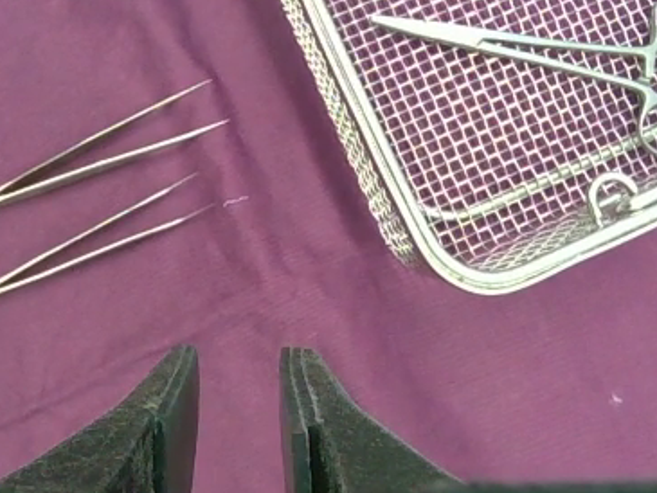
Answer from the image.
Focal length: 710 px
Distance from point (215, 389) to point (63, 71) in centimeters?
13.7 cm
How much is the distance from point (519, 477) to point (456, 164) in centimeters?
12.8 cm
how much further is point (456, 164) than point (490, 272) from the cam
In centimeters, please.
7.0 cm
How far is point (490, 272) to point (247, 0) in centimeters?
14.7 cm
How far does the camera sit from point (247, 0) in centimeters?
28.2 cm
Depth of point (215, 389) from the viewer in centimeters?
27.2 cm
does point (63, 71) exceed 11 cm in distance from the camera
yep
